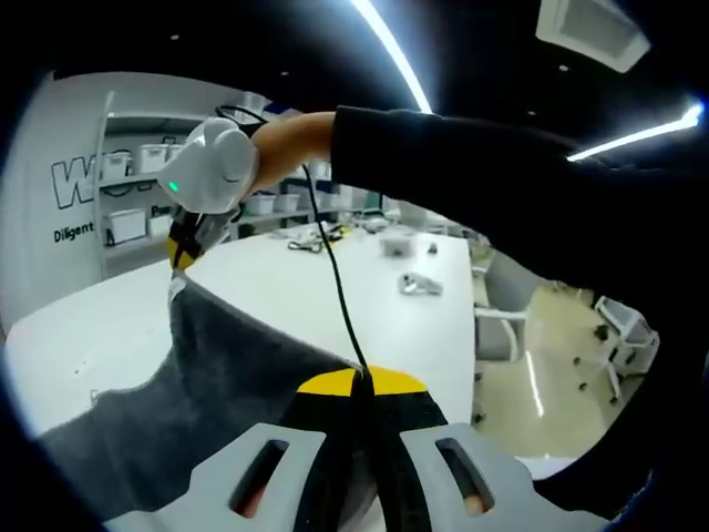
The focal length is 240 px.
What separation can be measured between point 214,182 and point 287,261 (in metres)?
0.763

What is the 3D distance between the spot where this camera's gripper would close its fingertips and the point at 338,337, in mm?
321

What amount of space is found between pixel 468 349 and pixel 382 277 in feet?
1.324

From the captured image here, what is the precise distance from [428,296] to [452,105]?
411.0 centimetres

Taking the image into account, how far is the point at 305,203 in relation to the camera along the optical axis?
3.734 m

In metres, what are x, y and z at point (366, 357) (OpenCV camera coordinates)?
(0.012, 0.158, 0.381)

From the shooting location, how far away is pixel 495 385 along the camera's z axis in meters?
1.238

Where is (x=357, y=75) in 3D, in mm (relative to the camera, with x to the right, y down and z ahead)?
(-27, -2759, 2620)

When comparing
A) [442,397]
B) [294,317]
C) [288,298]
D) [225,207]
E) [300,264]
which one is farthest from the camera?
[300,264]

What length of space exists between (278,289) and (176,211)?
43.3cm

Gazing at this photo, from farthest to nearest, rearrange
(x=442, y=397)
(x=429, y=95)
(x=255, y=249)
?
(x=429, y=95) > (x=255, y=249) > (x=442, y=397)

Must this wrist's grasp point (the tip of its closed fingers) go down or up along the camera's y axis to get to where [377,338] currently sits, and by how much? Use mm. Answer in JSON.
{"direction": "down", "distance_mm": 91}

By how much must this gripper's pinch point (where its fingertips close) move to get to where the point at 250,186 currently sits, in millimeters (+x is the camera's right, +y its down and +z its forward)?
(-103, -127, 79)

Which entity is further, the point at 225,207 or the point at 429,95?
the point at 429,95

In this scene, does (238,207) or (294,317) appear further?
(294,317)

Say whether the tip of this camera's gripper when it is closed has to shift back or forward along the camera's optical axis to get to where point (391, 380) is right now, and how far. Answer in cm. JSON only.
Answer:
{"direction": "back", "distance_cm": 3.1}

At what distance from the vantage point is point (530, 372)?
50.53 inches

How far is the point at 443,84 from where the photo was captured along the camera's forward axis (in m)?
2.568

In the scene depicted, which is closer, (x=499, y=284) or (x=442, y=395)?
(x=442, y=395)

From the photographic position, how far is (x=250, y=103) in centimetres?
209.8

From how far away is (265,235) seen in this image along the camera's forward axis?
1.361 m

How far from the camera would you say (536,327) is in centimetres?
186.8

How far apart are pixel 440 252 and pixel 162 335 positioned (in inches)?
45.78

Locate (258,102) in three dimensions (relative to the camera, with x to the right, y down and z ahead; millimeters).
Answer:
(-1236, -1997, 2191)

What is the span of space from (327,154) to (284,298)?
439mm

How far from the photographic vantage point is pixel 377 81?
2794mm

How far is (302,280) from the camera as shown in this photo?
2.276 feet
